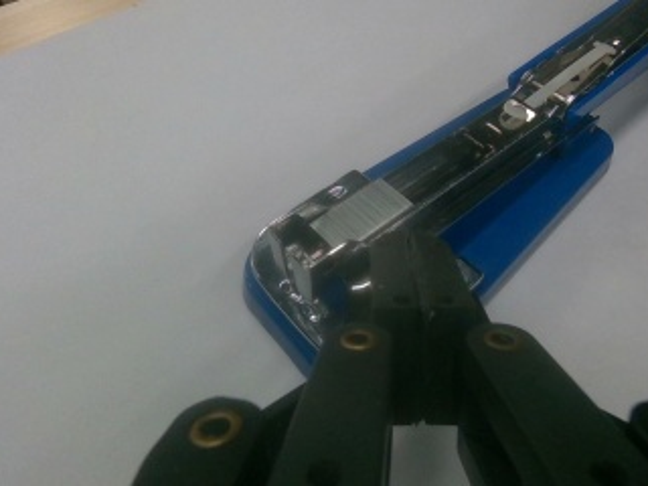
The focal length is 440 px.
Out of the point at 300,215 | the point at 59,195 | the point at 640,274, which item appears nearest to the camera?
the point at 300,215

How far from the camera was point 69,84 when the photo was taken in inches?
7.87

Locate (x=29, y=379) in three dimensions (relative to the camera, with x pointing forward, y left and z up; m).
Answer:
(0.124, 0.078, -0.036)

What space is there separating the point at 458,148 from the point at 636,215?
74 mm

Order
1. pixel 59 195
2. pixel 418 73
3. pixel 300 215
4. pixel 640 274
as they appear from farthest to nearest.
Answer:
pixel 418 73 → pixel 59 195 → pixel 640 274 → pixel 300 215

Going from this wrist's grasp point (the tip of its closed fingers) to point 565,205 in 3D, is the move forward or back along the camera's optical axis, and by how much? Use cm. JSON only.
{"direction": "forward", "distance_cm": 2.4}

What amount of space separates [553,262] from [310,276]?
82 millimetres

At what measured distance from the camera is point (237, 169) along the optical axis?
6.47 inches

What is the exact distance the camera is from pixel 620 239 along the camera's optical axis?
0.135 metres

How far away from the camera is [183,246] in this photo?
146 millimetres

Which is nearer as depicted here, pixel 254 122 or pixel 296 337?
pixel 296 337

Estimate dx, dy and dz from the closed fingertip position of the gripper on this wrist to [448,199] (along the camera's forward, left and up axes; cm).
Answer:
(0.3, -1.4, 1.9)

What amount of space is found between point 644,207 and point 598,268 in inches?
1.36

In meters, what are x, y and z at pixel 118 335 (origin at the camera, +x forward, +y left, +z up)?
(0.129, 0.058, -0.026)

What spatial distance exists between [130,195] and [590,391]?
0.157 meters

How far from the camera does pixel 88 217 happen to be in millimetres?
155

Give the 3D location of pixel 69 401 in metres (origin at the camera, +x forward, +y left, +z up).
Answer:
(0.119, 0.065, -0.041)

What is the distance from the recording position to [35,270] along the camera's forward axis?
144 millimetres

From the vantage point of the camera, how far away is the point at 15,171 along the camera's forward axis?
171 millimetres

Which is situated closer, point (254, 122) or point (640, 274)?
point (640, 274)

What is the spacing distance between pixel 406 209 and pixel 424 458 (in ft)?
0.198

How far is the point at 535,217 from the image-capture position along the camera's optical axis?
0.131m

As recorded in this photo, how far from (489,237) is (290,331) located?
63 millimetres

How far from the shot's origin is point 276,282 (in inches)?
4.52

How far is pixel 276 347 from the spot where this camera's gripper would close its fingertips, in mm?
40

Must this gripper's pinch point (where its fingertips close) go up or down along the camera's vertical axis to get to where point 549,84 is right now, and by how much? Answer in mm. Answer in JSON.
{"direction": "up", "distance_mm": 58}
